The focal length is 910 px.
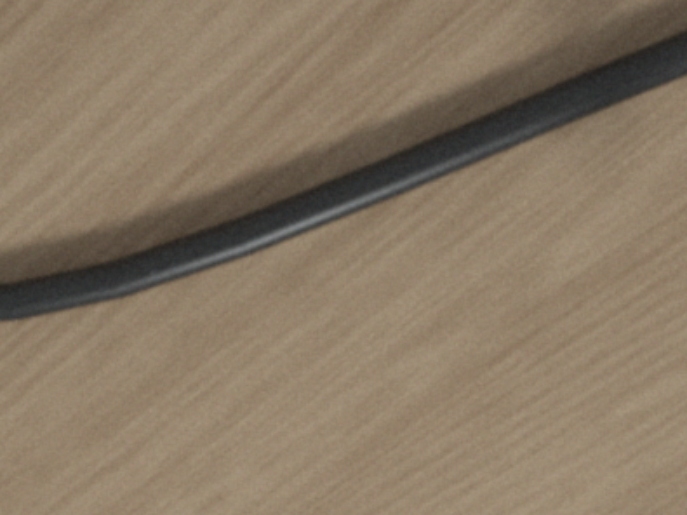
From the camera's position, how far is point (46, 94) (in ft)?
0.456

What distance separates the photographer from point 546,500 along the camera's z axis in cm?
17.1

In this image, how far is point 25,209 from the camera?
5.70 inches

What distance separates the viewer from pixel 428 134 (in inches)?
5.76

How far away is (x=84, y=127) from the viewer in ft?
0.464

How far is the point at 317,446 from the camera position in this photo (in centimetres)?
16.3
